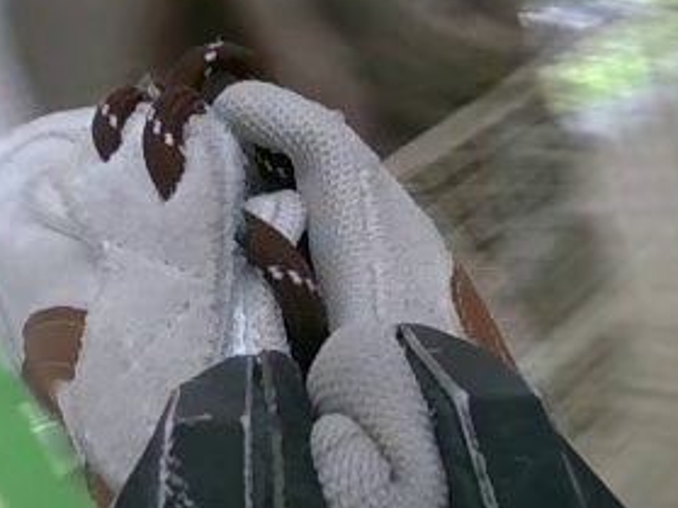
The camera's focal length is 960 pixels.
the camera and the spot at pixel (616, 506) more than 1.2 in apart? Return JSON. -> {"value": true}
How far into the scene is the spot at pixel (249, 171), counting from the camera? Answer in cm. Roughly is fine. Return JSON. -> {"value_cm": 11}
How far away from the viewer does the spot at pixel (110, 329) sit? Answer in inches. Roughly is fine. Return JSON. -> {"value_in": 4}
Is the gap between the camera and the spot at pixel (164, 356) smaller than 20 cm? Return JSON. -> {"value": true}
